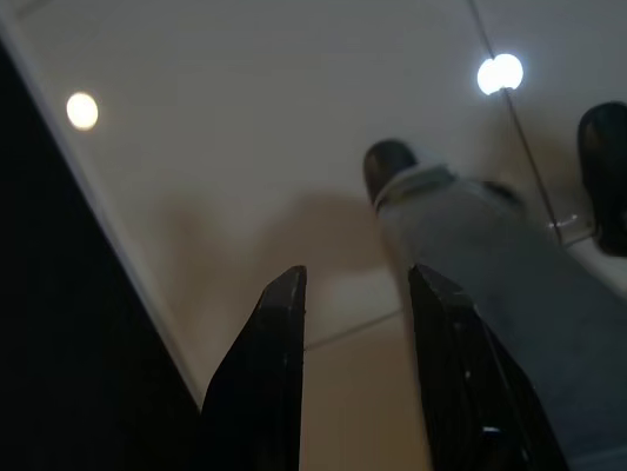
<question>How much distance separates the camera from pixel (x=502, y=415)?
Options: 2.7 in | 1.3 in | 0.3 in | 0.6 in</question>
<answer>2.7 in</answer>
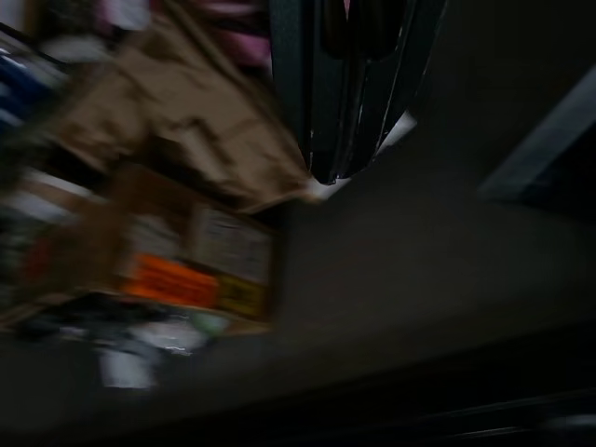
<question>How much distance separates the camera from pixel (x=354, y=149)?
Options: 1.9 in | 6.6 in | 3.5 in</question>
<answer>3.5 in</answer>
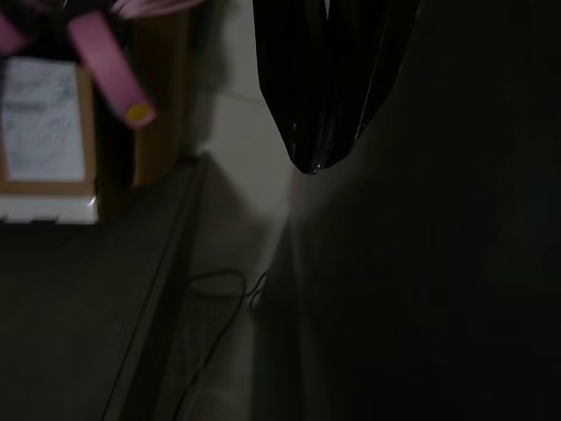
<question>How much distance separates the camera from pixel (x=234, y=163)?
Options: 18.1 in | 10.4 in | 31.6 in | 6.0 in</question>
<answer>31.6 in</answer>
